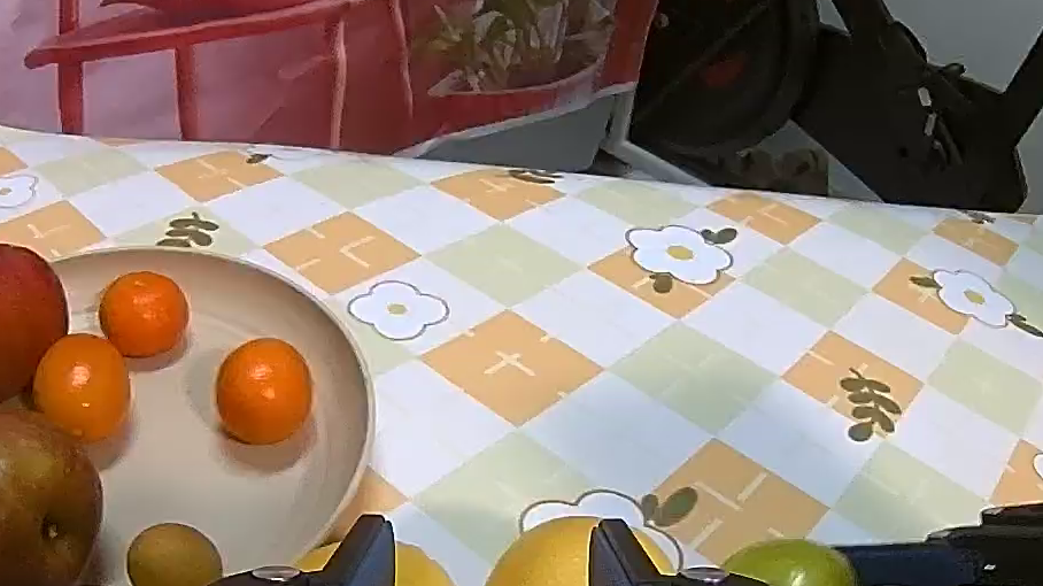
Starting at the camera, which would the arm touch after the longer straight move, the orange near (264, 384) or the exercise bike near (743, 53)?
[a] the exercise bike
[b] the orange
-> a
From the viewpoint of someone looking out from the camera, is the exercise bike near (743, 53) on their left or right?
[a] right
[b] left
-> a
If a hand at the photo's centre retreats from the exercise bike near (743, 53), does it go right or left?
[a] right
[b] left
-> b
